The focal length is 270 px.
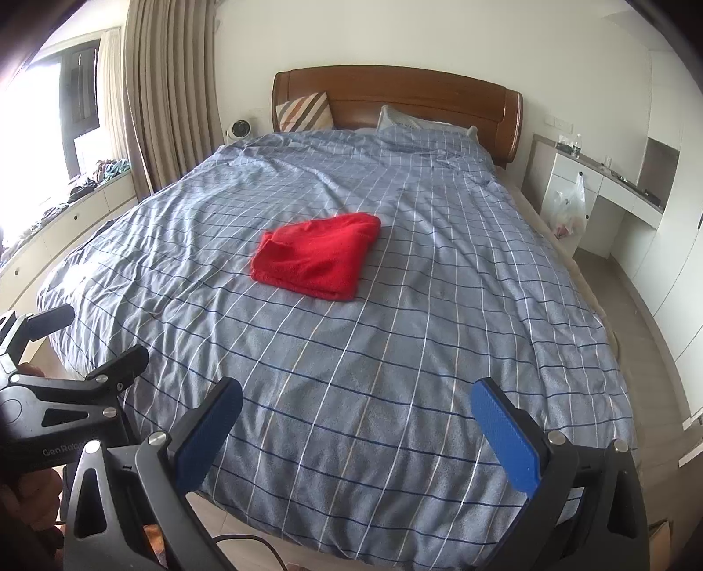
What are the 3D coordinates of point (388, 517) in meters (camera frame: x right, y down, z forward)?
(0.037, 0.236, 0.226)

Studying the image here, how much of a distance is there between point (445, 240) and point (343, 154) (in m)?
0.874

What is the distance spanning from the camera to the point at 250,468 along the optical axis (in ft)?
0.837

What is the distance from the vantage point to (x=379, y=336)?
361 millimetres

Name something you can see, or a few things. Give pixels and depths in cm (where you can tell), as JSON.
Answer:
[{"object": "red garment", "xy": [317, 255], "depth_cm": 44.0}, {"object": "blue checked duvet", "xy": [396, 334], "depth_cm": 36.6}, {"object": "white desk", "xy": [615, 189]}]

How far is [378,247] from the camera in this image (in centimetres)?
53.2

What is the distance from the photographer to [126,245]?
54.5 cm

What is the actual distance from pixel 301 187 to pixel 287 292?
0.523 metres

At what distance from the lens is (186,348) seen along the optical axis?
1.090 feet

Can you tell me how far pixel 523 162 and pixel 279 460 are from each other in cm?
223.9

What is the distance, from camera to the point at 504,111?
126.3 centimetres

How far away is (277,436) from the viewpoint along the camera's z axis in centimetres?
26.9

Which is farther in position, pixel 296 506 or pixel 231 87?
pixel 231 87

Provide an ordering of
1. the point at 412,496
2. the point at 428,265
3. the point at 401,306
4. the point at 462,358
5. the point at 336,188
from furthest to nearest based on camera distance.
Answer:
the point at 336,188
the point at 428,265
the point at 401,306
the point at 462,358
the point at 412,496

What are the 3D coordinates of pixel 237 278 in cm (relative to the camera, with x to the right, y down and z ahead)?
(-21.0, -4.3, 45.2)

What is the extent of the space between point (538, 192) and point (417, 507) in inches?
74.81

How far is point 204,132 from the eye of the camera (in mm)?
1815

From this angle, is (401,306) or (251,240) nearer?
(401,306)
